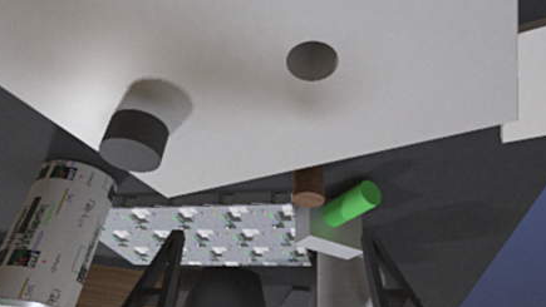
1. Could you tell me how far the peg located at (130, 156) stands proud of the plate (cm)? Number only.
1.8
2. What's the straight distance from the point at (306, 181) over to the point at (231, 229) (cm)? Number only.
14.2
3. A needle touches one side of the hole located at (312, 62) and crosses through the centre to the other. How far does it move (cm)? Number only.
2.1
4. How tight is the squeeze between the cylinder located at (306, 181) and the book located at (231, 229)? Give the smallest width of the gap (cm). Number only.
3.0
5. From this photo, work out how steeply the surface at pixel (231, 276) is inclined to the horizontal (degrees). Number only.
72
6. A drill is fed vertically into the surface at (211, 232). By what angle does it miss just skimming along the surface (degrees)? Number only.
90
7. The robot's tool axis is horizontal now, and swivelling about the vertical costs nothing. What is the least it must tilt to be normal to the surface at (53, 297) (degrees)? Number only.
0
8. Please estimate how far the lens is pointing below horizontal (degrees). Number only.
35
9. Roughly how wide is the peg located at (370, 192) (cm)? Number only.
2.2
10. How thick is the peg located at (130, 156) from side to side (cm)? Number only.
3.0
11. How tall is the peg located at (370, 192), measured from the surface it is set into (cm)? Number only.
5.3
